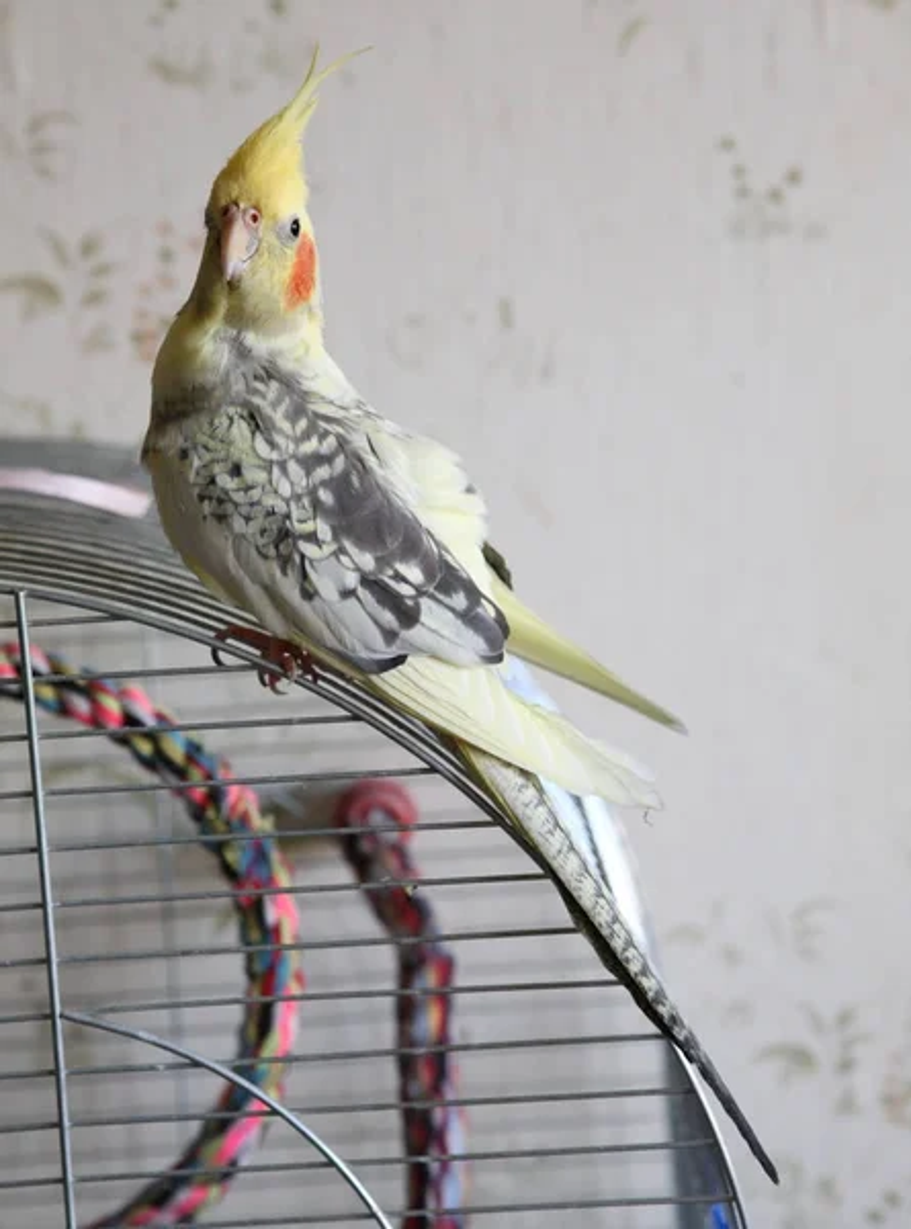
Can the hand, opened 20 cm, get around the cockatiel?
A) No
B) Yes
B
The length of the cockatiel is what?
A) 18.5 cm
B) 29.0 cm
B
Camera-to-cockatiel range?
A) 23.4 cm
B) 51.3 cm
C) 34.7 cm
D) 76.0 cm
B
